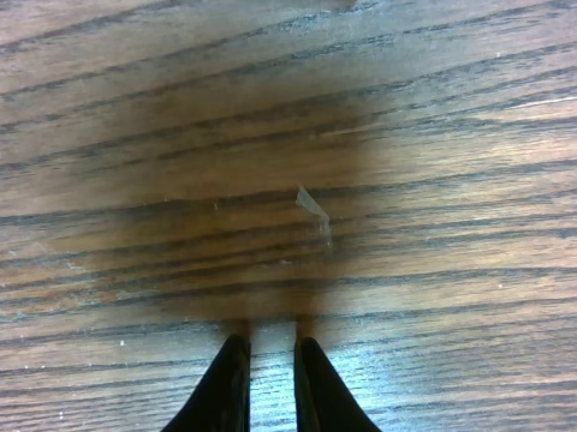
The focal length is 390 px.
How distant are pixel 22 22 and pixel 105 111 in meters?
0.022

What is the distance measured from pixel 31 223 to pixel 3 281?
0.057 feet

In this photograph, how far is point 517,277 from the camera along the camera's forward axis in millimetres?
94

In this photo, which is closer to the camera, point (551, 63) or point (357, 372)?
point (551, 63)

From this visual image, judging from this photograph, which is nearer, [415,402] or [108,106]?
[108,106]

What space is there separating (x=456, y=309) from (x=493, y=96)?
0.164 ft

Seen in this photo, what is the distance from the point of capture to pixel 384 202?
0.088 m

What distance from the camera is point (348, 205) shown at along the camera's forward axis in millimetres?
88

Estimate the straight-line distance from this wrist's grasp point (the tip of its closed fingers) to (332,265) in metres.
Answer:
0.026

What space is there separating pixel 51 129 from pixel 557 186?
11.1 cm

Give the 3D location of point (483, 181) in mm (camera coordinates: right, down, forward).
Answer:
(43, -8, 87)

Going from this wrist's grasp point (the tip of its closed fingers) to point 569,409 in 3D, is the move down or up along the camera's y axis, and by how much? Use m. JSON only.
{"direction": "down", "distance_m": 0.018}

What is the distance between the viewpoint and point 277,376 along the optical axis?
0.100 m

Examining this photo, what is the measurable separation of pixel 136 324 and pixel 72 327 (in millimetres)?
16

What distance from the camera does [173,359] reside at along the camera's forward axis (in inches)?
3.87

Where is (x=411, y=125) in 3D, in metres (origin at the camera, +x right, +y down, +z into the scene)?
(0.026, -0.019, 0.083)

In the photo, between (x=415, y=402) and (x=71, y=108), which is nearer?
(x=71, y=108)

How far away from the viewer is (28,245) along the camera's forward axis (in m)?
0.089

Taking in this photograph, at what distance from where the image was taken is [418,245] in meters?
0.091

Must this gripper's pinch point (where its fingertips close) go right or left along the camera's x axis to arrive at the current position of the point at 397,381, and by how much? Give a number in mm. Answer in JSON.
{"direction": "right", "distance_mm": 30}

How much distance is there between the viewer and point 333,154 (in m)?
0.084

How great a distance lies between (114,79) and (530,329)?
0.113 metres

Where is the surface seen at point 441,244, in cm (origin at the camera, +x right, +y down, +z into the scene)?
(3.6, 0.7, 9.1)

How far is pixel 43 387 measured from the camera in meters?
0.100

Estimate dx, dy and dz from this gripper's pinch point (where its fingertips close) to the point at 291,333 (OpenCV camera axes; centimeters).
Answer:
(0.2, -0.5, 0.2)
